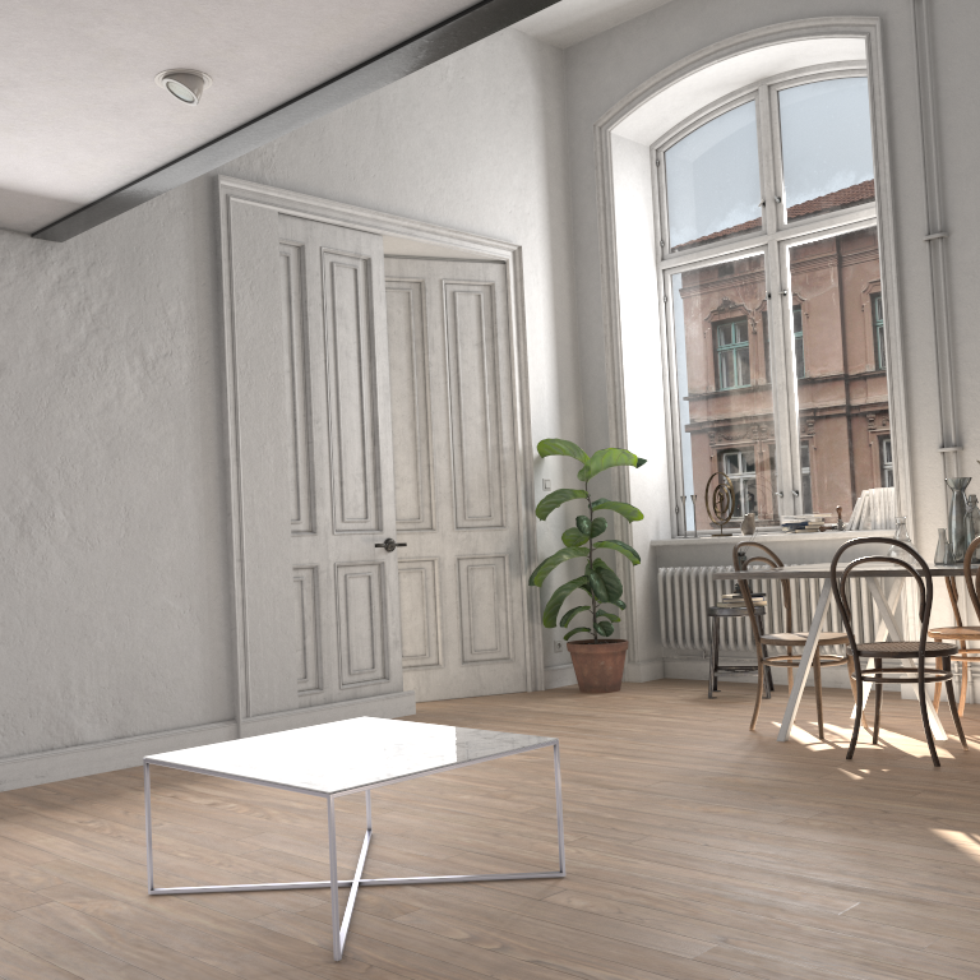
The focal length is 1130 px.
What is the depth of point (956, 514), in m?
5.070
